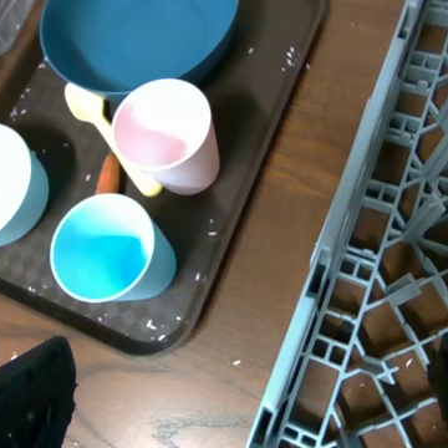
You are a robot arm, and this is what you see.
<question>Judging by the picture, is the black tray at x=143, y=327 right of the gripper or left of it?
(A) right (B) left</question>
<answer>(B)</answer>
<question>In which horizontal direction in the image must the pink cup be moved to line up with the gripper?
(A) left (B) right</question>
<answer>(B)</answer>
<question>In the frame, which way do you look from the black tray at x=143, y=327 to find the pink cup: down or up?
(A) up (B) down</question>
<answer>(A)</answer>
